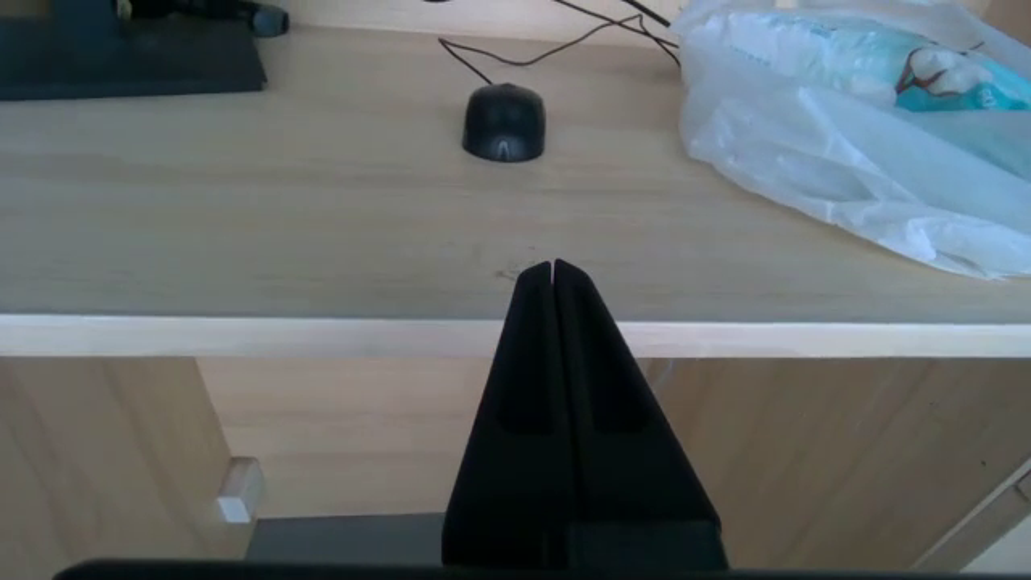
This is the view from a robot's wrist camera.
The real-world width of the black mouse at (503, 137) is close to 0.050 m.
